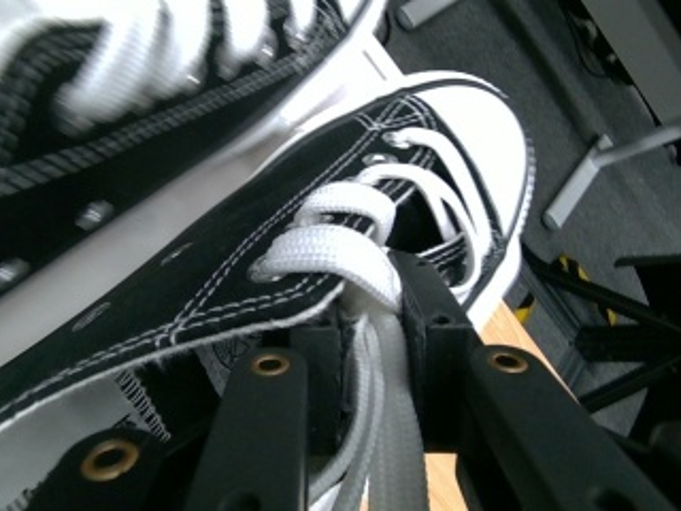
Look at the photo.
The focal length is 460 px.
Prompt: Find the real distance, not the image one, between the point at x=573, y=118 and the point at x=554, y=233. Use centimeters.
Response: Estimated: 51 centimeters.

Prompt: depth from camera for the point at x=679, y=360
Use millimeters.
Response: It's roughly 1273 millimeters from the lens.

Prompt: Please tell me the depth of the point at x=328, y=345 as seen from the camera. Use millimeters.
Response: Estimated at 79 millimeters.

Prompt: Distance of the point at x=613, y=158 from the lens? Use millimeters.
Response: Depth: 1694 millimeters.

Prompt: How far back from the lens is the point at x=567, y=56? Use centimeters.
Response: It's roughly 185 centimeters from the lens.

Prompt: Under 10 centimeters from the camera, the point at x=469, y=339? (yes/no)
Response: Yes.

